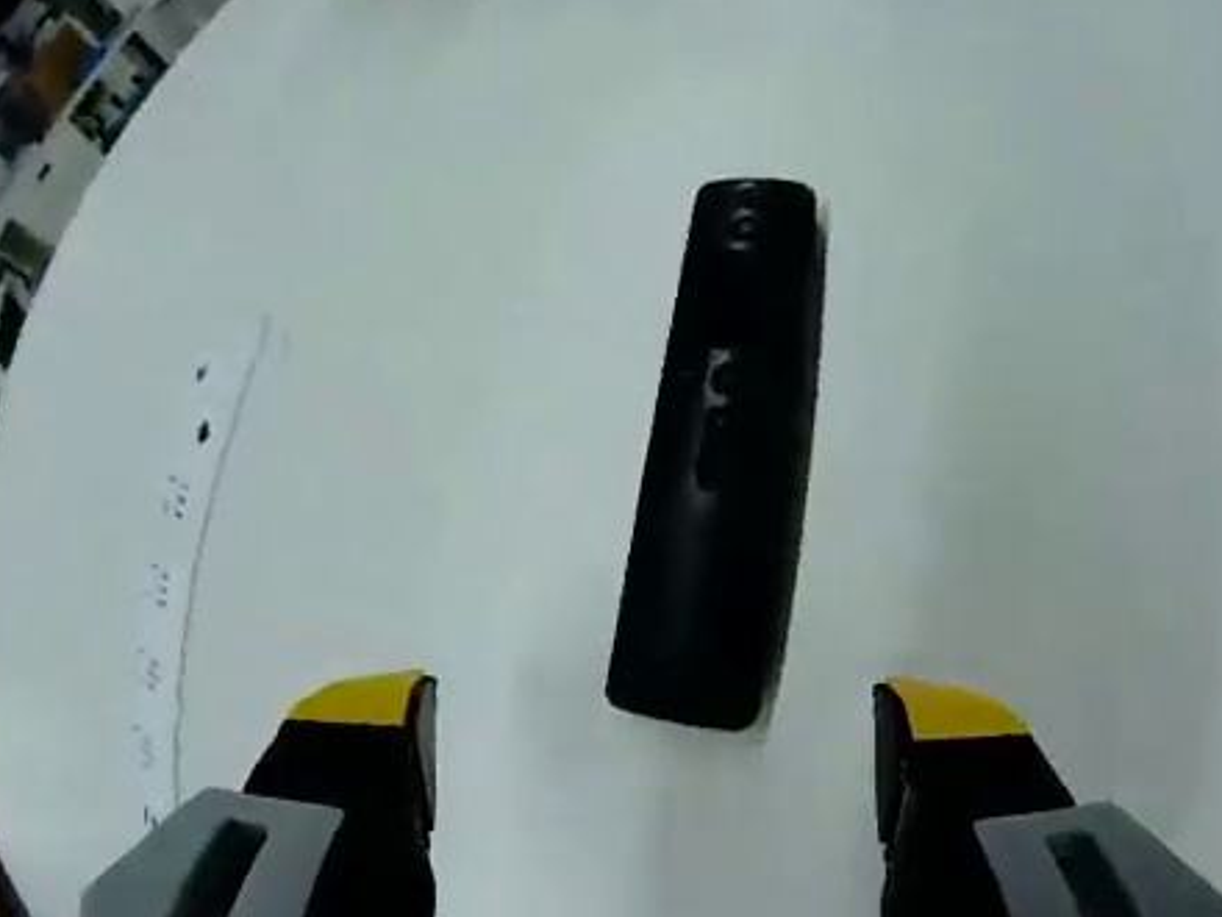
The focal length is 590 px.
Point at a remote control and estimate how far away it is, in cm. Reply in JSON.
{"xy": [720, 451], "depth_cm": 15.5}
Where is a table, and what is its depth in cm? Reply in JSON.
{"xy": [1078, 232], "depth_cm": 16.6}
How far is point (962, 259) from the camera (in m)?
0.172
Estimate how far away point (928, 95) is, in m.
0.199
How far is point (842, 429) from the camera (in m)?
0.162
